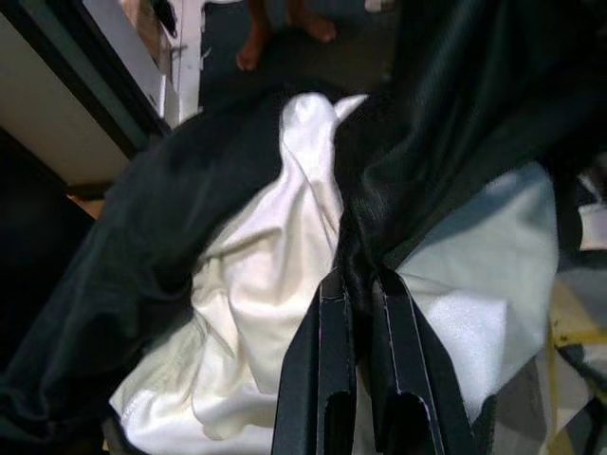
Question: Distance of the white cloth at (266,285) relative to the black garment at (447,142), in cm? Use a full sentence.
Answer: Taking depth into account, the black garment at (447,142) and the white cloth at (266,285) are 9.9 cm apart.

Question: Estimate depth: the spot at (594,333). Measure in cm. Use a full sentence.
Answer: The camera is separated from the spot at (594,333) by 18.6 cm.

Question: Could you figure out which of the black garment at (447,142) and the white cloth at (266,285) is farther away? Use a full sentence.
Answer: Between the black garment at (447,142) and the white cloth at (266,285), the greater distance from the camera belongs to the white cloth.

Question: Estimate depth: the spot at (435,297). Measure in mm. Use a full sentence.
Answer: Seen from the camera, the spot at (435,297) lies at a depth of 113 mm.

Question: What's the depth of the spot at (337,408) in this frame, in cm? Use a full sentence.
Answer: The distance between the lens and the spot at (337,408) is 6.8 cm.

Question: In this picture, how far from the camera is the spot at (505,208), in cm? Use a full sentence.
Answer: The spot at (505,208) has a depth from the camera of 14.2 cm.

